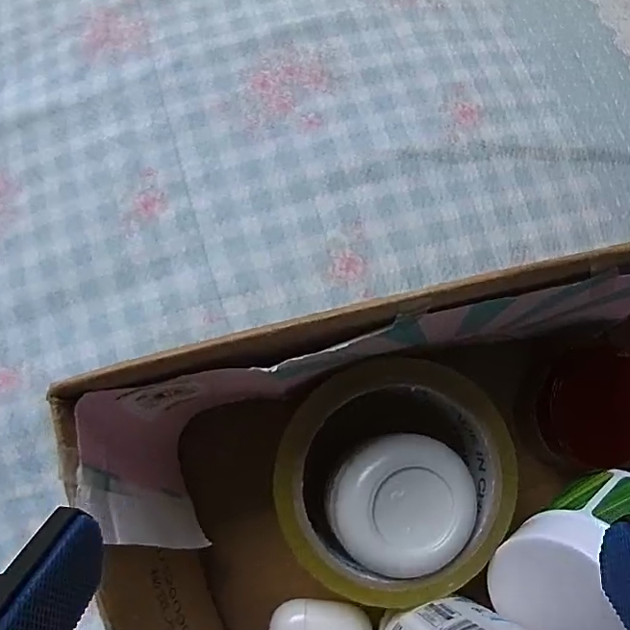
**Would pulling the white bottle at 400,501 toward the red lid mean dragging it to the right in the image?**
yes

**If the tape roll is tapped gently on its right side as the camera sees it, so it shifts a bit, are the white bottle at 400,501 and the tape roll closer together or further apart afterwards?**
further apart

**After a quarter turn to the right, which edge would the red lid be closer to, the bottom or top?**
bottom

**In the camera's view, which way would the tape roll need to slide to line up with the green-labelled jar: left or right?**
right

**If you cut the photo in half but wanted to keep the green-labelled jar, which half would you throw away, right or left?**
left

